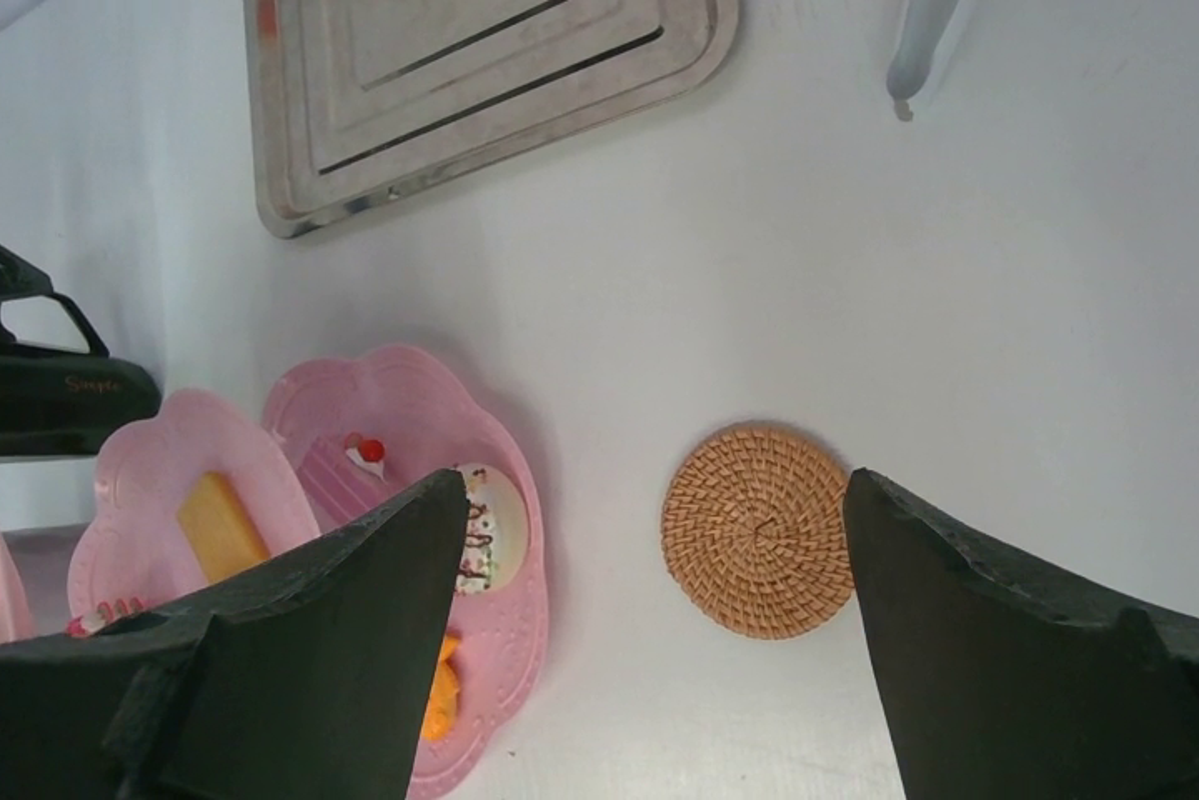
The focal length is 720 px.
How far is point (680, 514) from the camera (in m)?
0.355
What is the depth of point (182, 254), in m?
0.535
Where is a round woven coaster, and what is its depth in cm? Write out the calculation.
Location: (758, 530)
Edge pixels: (748, 423), (761, 638)
Size in the image = √((761 - 748)² + (638 - 423)²) = 215 px
Actual size ≈ 10.0 cm
Depth = focal length × actual size / size in the image = 720 × 10.0 / 215 = 33.5 cm
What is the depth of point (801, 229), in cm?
34.2
